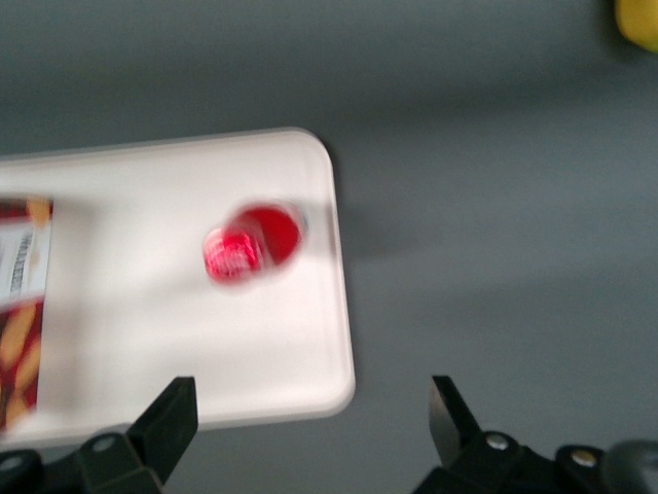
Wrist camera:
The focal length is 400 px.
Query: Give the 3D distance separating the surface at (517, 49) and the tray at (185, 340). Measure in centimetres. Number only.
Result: 40.7
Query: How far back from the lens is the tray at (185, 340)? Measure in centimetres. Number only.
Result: 37.5
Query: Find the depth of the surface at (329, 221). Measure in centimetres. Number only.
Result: 36.5
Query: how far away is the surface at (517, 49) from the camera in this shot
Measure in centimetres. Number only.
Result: 35.5
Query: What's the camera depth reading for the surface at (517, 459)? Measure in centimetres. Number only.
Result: 8.9
